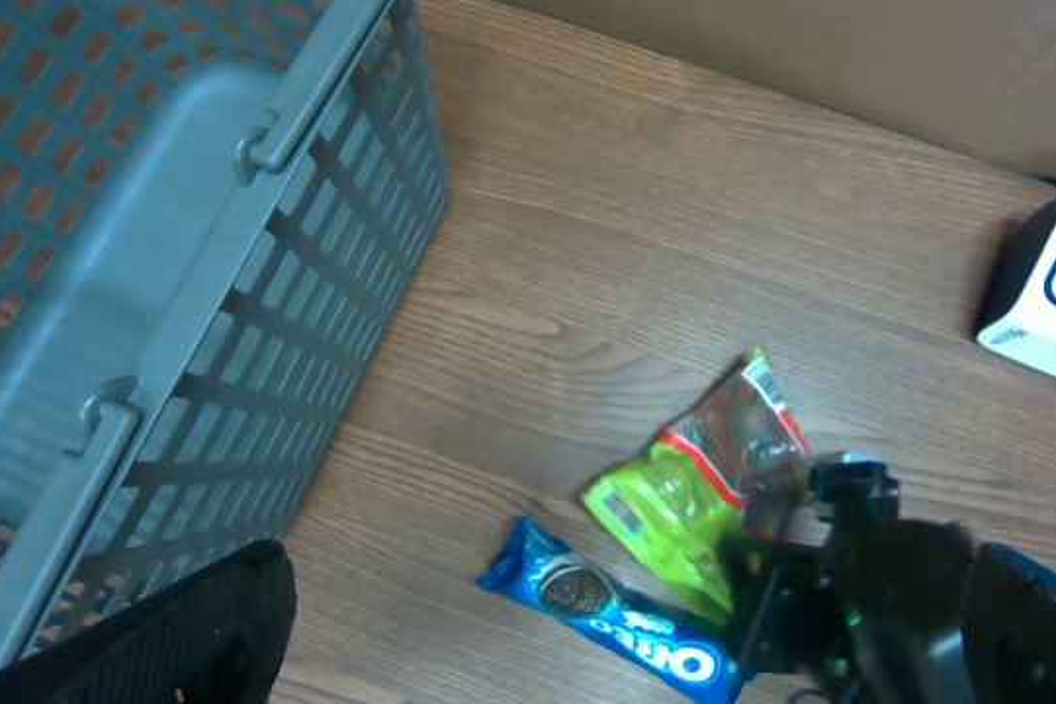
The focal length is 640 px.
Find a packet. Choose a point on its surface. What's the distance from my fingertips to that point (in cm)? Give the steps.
Where the fingertips would meet: pixel (613, 579), depth ≈ 9.5 cm
Packet: pixel (714, 482), depth ≈ 43.4 cm
Ahead = object depth - fingertip depth = 43.4 - 9.5 = 33.9 cm
Right of the fingertips ≈ 6.6 cm
Down from the fingertips ≈ 5.3 cm
Total distance = √(ahead² + right² + down²) = √(33.9² + 6.6² + 5.3²) = 34.9 cm
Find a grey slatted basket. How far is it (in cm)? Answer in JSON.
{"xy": [218, 163], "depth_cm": 48.3}
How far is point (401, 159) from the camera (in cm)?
35.0
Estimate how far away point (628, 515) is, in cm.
43.5
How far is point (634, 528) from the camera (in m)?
0.435
